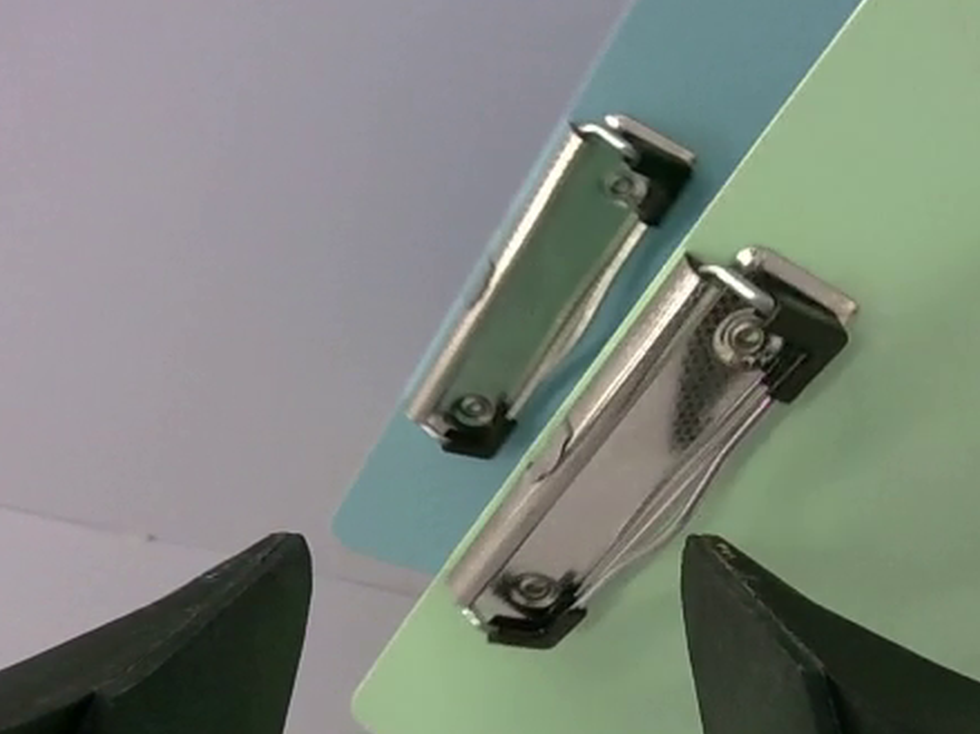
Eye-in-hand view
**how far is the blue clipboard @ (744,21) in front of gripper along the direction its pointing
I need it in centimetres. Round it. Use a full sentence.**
In the pointing direction, the distance still to close between the jaws and the blue clipboard @ (744,21) is 8 cm.

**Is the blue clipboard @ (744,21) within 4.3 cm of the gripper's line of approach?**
no

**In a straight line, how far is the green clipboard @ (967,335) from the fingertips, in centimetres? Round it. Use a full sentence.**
The straight-line distance between the gripper tips and the green clipboard @ (967,335) is 9 cm.

